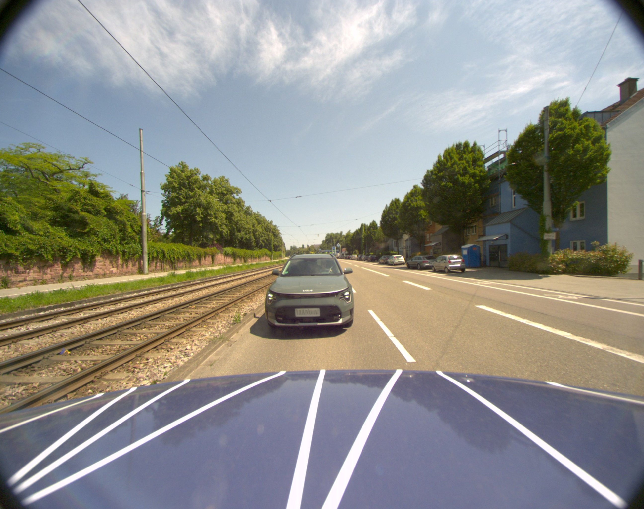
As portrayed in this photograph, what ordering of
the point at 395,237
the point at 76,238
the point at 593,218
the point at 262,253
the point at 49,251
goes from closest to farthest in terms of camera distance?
the point at 49,251
the point at 76,238
the point at 593,218
the point at 395,237
the point at 262,253

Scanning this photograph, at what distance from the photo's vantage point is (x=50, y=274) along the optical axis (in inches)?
477

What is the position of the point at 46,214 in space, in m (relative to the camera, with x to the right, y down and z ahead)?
(-17.53, -2.70, 14.31)

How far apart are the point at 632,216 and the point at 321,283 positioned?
2194 cm

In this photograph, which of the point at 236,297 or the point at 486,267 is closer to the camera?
the point at 236,297

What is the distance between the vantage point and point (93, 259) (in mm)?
14331

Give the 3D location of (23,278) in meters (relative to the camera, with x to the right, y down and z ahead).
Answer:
(-14.54, 1.03, 10.98)

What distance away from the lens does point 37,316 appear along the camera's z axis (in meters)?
6.62

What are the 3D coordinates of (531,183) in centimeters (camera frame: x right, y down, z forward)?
(1426, -506, 1548)

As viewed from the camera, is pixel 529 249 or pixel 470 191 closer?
pixel 529 249

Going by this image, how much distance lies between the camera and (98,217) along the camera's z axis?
1513 centimetres

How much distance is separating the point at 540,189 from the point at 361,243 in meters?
60.9

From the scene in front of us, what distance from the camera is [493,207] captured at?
79.1 feet

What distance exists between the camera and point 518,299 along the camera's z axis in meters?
7.86

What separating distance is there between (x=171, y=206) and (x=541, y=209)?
1644 inches

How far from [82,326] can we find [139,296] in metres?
4.90

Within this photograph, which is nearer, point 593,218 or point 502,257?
point 593,218

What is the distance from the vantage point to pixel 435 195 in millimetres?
24711

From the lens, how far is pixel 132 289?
34.4ft

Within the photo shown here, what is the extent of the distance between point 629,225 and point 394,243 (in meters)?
43.7

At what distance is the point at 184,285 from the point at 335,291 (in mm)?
12360

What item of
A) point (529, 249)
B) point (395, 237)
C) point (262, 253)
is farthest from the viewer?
point (262, 253)

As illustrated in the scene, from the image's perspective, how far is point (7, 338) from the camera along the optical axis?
5.26 m
